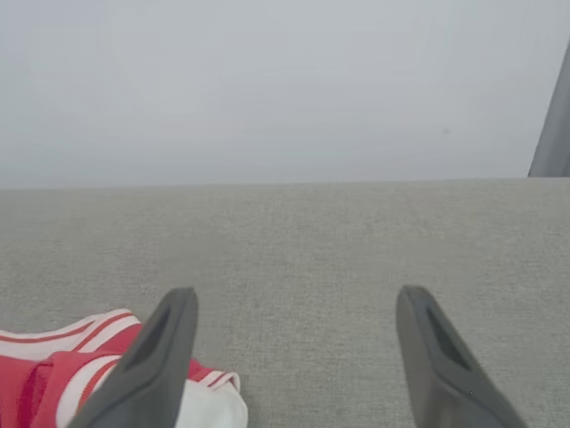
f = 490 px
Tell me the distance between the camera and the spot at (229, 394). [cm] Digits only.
24.2
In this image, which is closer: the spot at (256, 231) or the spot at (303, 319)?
spot at (303, 319)
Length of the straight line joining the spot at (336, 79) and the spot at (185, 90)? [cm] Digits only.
16.1
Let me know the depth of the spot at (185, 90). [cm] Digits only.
53.2
